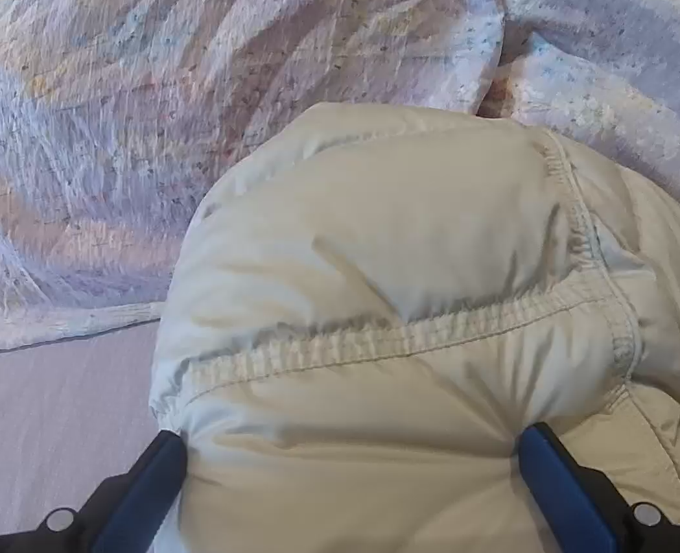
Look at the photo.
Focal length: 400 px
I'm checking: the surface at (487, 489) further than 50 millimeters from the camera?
Yes
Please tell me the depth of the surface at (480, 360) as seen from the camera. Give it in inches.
Depth: 3.9 inches.
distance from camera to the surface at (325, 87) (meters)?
Its depth is about 0.214 meters.
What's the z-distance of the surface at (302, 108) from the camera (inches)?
I'd say 8.4 inches.
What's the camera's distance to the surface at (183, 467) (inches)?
It's 3.7 inches away.
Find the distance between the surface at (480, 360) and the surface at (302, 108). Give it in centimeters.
Just about 17.5 centimeters.
